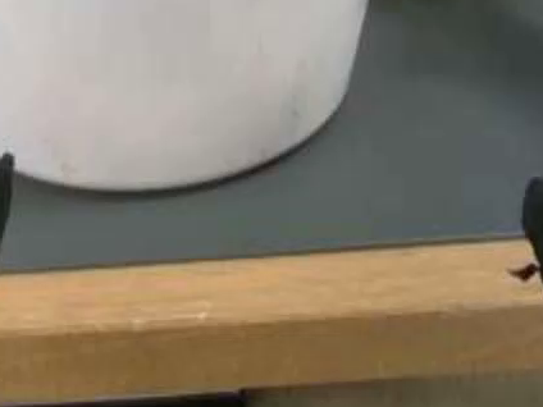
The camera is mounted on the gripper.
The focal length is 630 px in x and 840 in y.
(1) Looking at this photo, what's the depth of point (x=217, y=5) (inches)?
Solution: Roughly 7.7 in
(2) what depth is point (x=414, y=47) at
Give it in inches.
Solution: Roughly 12.8 in
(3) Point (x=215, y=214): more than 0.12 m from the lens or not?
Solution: Yes
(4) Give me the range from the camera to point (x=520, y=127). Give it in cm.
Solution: Roughly 27.0 cm
